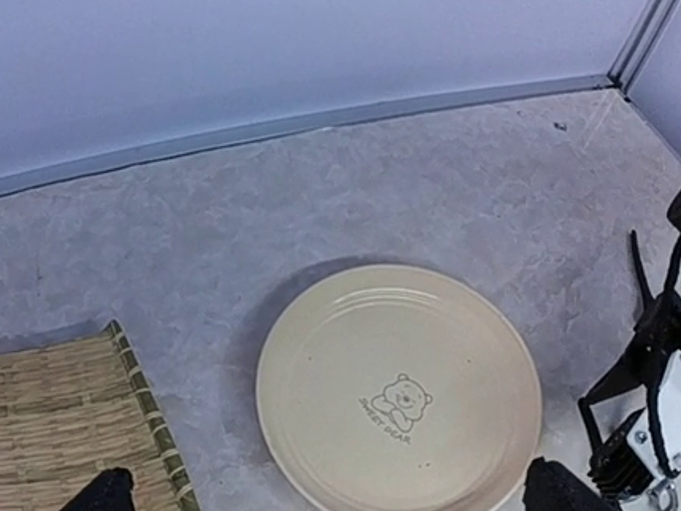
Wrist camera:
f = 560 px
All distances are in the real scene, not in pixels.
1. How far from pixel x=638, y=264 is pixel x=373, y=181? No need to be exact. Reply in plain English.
I'd say 27 cm.
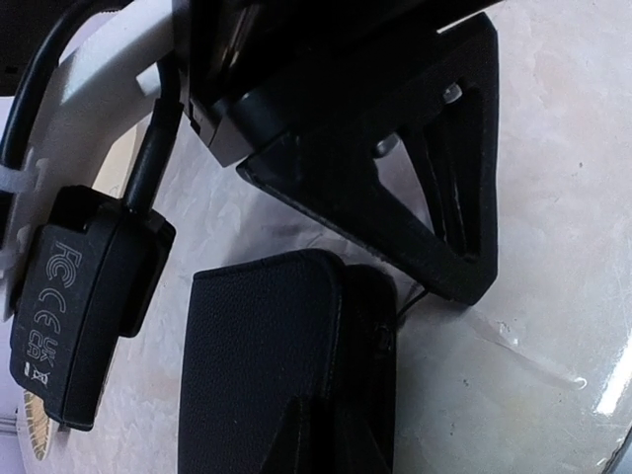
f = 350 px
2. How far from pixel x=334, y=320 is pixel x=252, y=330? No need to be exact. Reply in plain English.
I'd say 4 cm.
